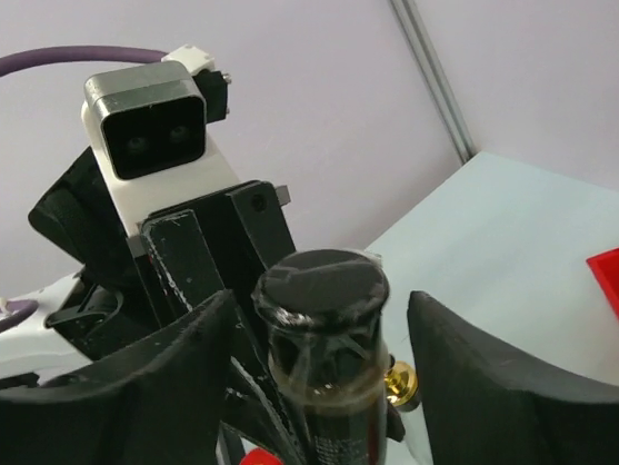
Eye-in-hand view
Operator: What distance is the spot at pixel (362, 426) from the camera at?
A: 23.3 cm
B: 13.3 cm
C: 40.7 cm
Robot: B: 13.3 cm
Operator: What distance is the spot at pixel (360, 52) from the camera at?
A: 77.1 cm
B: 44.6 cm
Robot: A: 77.1 cm
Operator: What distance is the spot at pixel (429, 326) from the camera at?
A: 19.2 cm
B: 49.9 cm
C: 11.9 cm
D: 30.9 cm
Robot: C: 11.9 cm
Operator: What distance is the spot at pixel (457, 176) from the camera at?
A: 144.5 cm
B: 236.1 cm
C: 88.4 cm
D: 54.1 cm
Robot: C: 88.4 cm
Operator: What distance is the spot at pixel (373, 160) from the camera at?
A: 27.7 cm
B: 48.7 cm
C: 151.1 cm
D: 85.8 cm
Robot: D: 85.8 cm
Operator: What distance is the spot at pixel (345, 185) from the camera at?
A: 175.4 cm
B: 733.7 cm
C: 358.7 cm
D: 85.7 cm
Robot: D: 85.7 cm
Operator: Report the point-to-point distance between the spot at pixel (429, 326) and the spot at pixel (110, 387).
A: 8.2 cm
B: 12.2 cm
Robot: A: 8.2 cm
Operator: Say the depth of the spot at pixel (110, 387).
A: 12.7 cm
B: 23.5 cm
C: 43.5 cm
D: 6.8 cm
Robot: D: 6.8 cm
